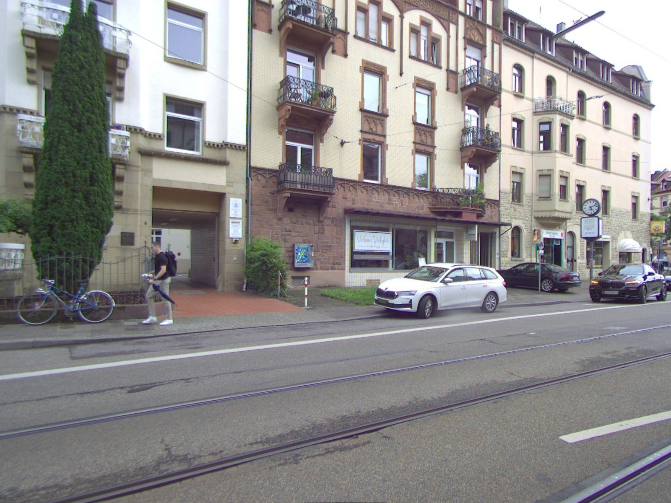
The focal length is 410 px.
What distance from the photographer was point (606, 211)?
109 feet

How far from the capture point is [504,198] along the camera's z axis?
86.3 feet

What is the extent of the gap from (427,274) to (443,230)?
12.9m

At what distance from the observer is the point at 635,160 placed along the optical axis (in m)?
35.8

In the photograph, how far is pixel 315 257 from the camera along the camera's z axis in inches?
759

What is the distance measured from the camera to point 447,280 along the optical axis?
1189 cm

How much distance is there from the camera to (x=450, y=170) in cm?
2381

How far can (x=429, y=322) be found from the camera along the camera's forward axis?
10.2 m

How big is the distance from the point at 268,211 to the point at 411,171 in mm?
8595

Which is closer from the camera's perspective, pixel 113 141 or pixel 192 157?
pixel 113 141

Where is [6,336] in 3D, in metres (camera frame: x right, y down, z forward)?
(-5.88, 1.47, 7.60)

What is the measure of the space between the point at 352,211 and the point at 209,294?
8.31 meters

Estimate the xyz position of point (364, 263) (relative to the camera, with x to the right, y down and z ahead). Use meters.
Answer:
(1.74, 0.67, 24.26)

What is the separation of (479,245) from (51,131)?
76.6ft

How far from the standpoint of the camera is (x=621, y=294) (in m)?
16.8

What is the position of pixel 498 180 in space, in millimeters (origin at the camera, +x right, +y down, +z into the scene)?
(10455, -4356, 26078)

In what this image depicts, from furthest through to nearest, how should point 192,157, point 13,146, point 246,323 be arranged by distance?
point 192,157
point 13,146
point 246,323

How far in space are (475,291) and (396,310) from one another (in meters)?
2.54

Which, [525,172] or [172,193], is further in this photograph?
[525,172]

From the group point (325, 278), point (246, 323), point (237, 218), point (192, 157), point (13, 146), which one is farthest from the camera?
point (325, 278)

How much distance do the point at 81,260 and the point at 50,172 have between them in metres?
2.01

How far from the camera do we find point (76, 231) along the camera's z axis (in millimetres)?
9701

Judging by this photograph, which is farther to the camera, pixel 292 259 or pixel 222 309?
pixel 292 259
